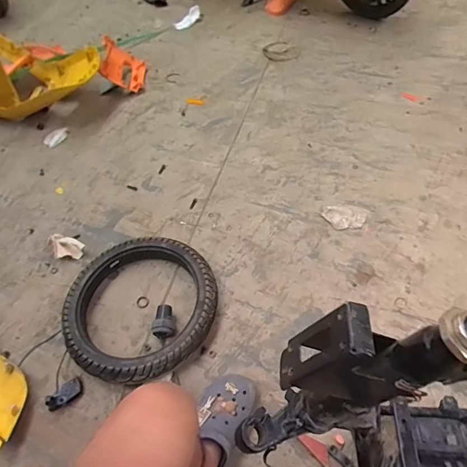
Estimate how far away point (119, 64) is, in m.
1.490
